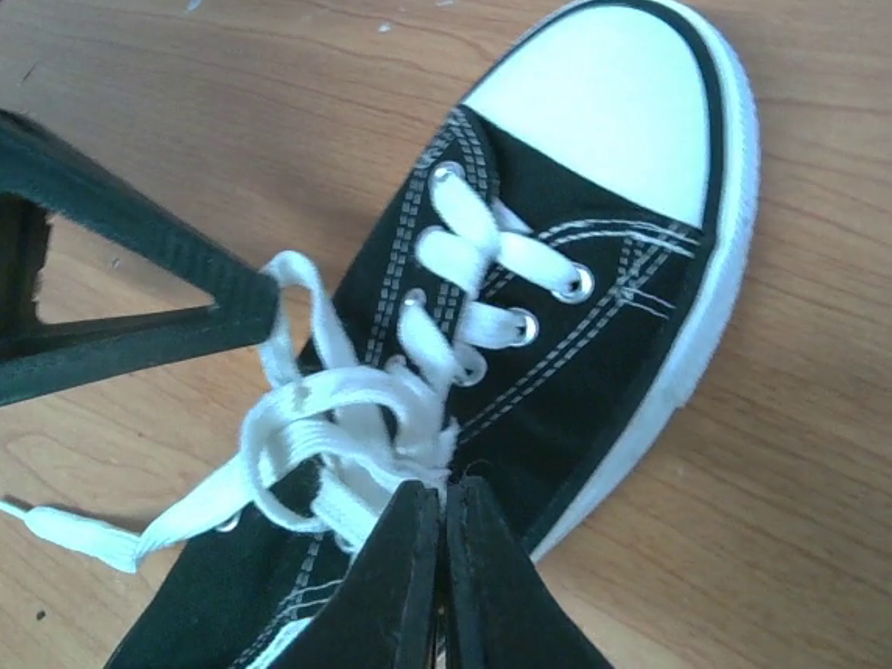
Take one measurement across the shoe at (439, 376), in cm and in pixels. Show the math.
Actual size ~ 8.4 cm
Edge pixels: (348, 274), (572, 526)
Size in pixels = sqrt((572 - 348)**2 + (526 - 274)**2) = 337 px
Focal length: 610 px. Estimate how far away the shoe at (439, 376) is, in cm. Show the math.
Depth = focal length * actual size / size in pixels = 610 * 8.4 / 337 = 15.2 cm
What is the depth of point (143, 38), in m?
0.273
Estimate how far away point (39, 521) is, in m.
0.210
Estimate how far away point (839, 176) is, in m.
0.159
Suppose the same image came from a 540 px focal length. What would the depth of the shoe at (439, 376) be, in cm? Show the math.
Depth = focal length * actual size / size in pixels = 540 * 8.4 / 337 = 13.5 cm
